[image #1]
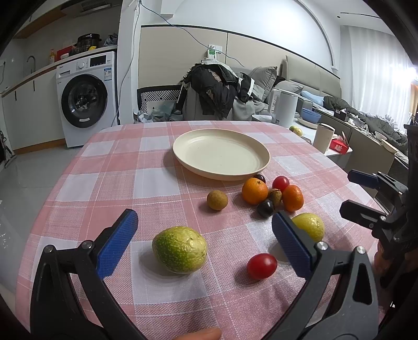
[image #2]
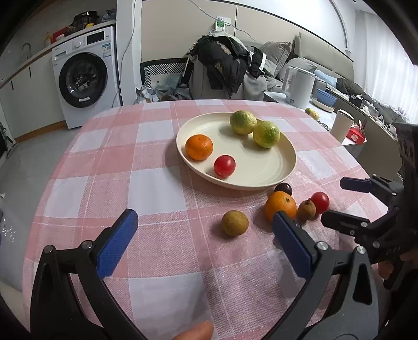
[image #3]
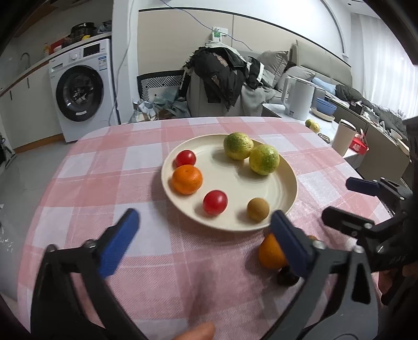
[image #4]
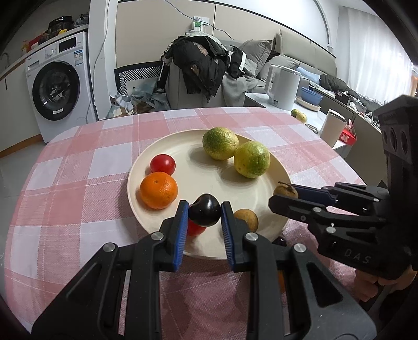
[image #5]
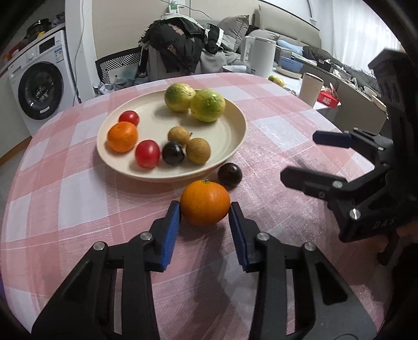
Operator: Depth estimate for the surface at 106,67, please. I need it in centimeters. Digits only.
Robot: 133.1
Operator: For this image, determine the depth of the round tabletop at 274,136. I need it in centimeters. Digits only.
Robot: 25.2
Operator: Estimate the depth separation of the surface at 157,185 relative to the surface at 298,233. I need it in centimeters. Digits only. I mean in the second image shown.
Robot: 15.5
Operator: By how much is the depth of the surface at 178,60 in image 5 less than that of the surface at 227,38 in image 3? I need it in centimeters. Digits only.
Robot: 45.7
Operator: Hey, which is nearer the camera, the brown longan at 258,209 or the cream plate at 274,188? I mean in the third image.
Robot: brown longan
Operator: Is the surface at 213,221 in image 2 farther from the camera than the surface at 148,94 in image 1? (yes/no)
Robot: no
